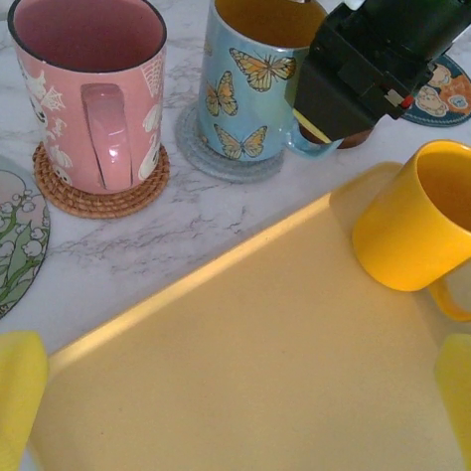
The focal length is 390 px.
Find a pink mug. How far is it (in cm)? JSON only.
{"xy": [91, 51], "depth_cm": 26.8}
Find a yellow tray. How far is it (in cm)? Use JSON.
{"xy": [274, 361], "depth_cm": 26.7}
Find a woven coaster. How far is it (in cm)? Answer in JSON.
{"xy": [80, 204], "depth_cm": 29.7}
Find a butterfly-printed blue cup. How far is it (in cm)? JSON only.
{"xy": [256, 46], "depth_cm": 24.3}
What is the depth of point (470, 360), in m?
0.083
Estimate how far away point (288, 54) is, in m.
0.245
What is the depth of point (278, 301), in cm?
29.1
